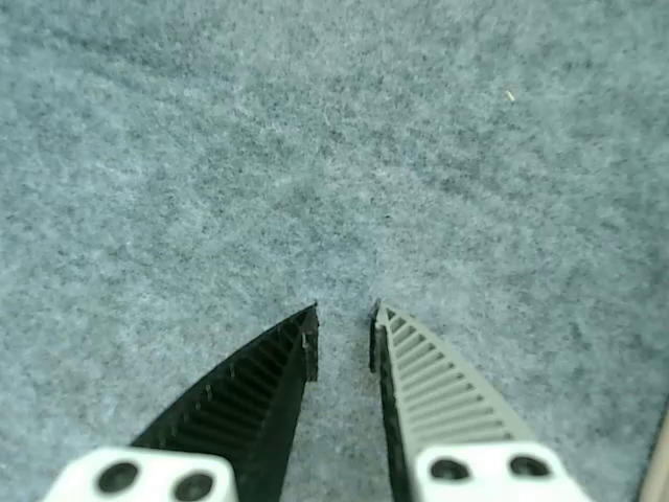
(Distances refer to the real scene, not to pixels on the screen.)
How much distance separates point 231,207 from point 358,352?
0.170ft

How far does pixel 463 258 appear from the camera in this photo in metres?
0.125

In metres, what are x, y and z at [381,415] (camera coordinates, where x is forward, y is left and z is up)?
(0.131, -0.013, -0.045)

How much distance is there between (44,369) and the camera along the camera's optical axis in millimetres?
131

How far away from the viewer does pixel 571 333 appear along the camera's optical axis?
0.127 metres

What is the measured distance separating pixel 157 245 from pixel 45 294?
0.111 feet

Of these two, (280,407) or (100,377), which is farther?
(100,377)

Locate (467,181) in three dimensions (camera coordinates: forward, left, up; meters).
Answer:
(0.122, -0.035, 0.018)

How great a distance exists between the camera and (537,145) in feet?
0.396

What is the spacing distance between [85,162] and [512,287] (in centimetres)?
11.7

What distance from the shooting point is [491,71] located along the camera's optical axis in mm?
118

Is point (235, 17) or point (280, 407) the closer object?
point (280, 407)

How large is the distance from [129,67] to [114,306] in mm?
63

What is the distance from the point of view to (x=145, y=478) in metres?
0.068

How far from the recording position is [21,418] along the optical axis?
0.133m

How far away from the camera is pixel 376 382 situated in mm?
130

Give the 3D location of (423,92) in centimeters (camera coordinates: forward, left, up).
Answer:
(11.9, -2.3, 4.0)

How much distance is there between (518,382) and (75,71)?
0.465 feet

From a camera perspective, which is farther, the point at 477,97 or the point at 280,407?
the point at 477,97

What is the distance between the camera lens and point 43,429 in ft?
0.438
